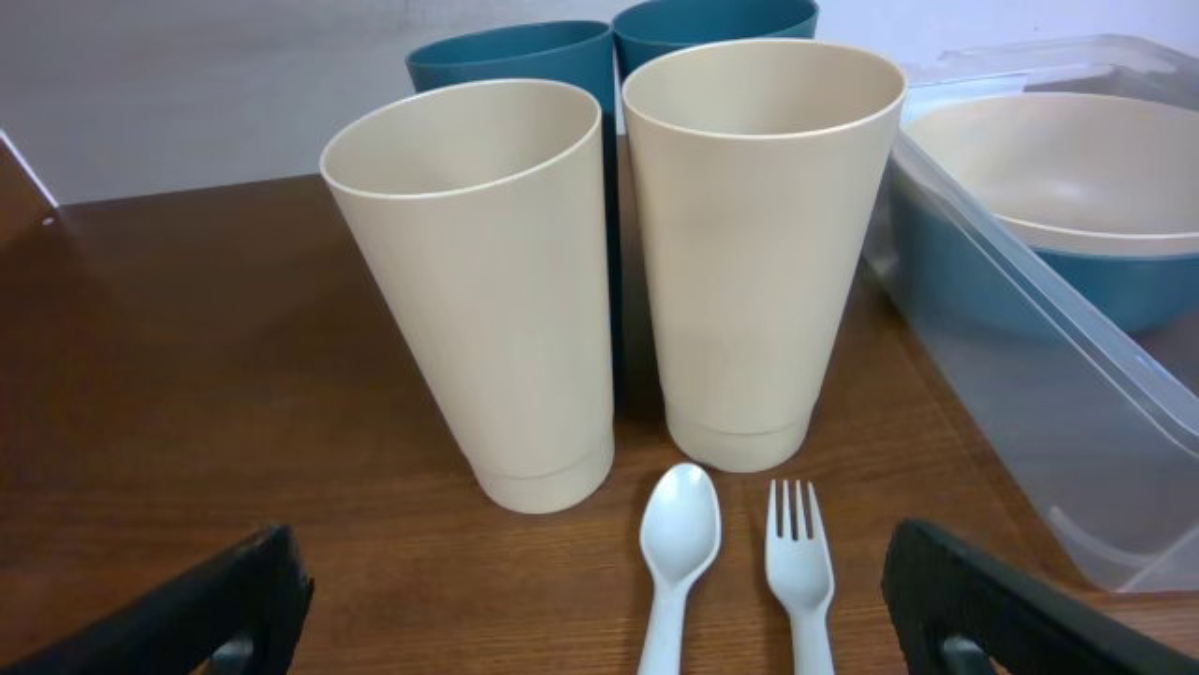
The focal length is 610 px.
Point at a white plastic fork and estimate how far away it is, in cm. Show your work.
Position in the image: (797, 552)
Opposite edges: (769, 577), (832, 577)
Span in pixels = 832 - 769 = 63 px
Real span ~ 2.4 cm
Depth = focal length * real span / span in pixels = 610 * 2.4 / 63 = 23.2 cm
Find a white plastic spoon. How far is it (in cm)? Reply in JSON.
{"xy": [680, 524], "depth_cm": 25.7}
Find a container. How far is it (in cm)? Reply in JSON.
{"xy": [1076, 392], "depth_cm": 20.7}
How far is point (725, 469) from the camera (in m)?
0.28
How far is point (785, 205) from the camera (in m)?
0.18
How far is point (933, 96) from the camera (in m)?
0.39
